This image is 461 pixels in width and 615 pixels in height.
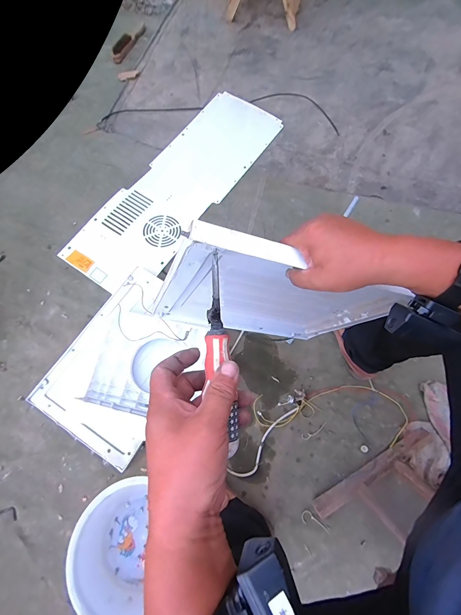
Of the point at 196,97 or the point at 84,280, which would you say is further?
the point at 196,97

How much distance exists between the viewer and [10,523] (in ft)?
2.011

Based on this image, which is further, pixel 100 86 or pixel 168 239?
pixel 100 86

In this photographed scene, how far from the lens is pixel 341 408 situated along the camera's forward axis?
0.699 metres

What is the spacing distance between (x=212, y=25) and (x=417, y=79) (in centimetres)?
86.3

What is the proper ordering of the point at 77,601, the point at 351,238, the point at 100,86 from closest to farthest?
1. the point at 351,238
2. the point at 77,601
3. the point at 100,86

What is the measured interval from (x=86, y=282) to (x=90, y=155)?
17.92 inches

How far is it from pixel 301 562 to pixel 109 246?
92.2cm

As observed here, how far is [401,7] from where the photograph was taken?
118.3 cm

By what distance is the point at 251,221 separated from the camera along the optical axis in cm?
87.2

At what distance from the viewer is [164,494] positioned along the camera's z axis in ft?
0.652

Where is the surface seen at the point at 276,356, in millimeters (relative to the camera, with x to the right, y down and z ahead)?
(123, 130, 744)

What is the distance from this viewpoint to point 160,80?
103.0 centimetres

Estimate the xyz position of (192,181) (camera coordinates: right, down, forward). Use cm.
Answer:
(-12.8, -42.0, 92.9)

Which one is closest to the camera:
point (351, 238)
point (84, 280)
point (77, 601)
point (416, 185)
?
point (351, 238)

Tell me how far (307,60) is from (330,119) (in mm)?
285

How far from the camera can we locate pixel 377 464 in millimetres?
641

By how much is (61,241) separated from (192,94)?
2.422ft

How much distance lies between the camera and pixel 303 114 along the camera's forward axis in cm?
101.5

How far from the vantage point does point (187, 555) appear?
18.5 centimetres

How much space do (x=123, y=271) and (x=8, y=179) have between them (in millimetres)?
505

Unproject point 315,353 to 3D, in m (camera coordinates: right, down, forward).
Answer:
(0.230, 0.123, 0.751)

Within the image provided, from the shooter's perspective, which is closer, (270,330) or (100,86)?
(270,330)
